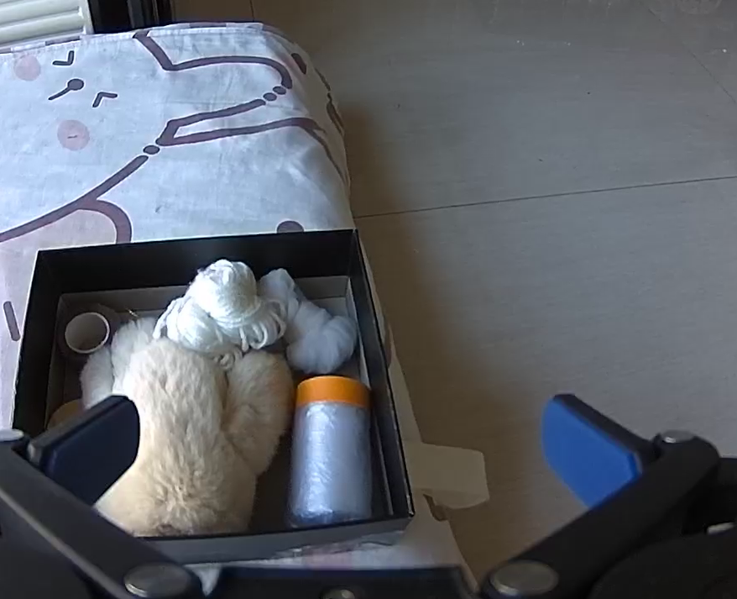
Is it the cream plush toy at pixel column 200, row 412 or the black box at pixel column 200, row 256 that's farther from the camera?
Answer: The black box.
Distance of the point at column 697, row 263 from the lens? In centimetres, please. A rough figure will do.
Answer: 70 cm.
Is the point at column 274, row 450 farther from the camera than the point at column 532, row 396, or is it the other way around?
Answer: The point at column 532, row 396.
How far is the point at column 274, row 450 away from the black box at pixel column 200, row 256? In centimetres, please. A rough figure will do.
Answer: 12 cm.
